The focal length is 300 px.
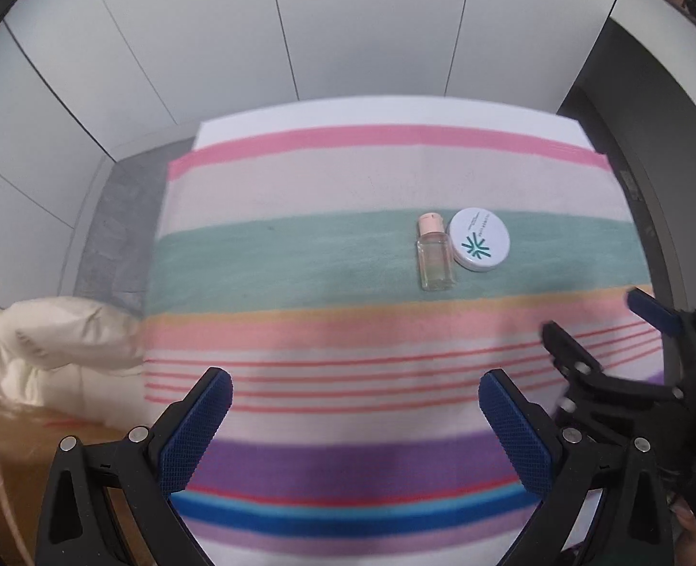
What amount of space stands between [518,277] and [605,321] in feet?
0.395

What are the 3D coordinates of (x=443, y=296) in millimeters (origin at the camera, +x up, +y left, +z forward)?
(-11, -77, 232)

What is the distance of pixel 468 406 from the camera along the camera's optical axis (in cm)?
20.5

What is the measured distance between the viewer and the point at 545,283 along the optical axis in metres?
0.230

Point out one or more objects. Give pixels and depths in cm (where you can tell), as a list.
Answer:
- small clear bottle (434, 256)
- cream padded jacket (54, 342)
- white table (241, 129): 30.3 cm
- striped cloth (309, 270): 24.5 cm
- round white jar (480, 245): 22.7 cm

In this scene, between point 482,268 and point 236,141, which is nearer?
point 482,268

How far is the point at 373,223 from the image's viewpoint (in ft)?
0.837

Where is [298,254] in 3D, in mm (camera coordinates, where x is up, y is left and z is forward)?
(24, 42, 249)

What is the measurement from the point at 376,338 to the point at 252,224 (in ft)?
0.499

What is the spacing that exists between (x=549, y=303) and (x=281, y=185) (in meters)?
0.279

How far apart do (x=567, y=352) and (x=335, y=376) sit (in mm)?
163

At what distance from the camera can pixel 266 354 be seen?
226 mm

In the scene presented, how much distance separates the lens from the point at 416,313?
23.0cm

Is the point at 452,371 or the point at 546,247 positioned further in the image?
the point at 546,247

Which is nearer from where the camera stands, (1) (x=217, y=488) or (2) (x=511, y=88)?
(1) (x=217, y=488)

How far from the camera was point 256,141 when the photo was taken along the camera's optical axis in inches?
11.58

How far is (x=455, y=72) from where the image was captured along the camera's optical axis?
0.683 meters

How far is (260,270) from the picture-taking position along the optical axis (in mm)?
247
